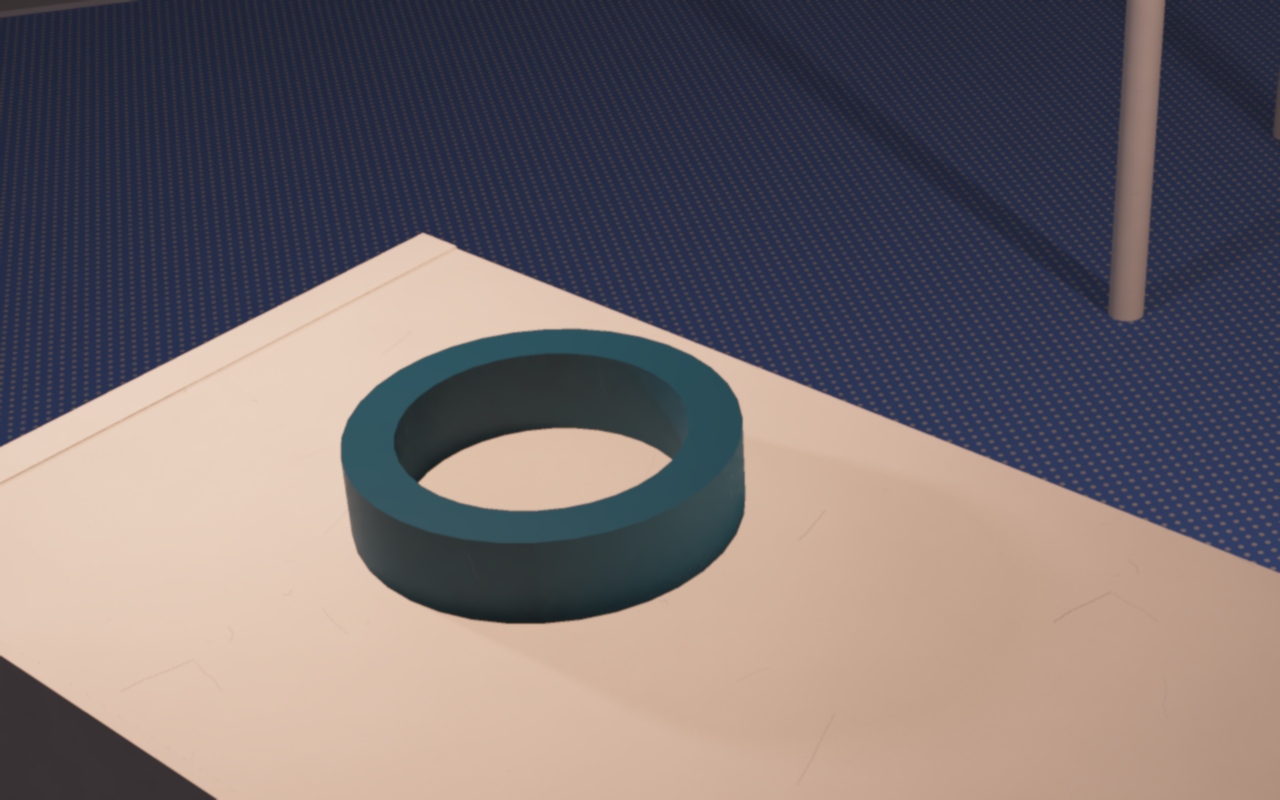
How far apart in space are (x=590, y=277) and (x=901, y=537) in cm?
136.5

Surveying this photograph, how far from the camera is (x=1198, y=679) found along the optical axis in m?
0.517

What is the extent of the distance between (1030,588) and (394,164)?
1.647 meters

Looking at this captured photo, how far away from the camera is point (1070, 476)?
1624 millimetres

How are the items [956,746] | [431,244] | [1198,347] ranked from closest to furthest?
[956,746] → [431,244] → [1198,347]

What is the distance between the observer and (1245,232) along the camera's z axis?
193.0 cm

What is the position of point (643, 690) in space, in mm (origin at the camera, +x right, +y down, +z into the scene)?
(1, 67, 525)

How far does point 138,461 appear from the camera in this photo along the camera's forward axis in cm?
62.3

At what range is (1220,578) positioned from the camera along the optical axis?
0.549 m

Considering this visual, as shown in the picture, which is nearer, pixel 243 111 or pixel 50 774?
pixel 50 774

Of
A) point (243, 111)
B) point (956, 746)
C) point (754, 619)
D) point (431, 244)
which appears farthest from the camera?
point (243, 111)

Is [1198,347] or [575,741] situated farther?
[1198,347]

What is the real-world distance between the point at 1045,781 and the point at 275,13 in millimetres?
2127

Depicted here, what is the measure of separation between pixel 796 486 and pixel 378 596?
0.114 metres

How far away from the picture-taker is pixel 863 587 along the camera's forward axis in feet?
1.818

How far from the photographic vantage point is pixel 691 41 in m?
2.361

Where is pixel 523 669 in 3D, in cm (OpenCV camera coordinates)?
(-2.8, 6.4, 53.4)

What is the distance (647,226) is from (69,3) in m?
0.892

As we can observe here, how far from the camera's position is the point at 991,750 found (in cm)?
50.0

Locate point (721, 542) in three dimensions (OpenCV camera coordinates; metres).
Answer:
(0.020, 0.036, 0.567)

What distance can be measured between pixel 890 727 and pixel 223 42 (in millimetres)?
2040

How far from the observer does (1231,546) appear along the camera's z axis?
60.64 inches

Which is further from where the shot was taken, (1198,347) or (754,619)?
(1198,347)
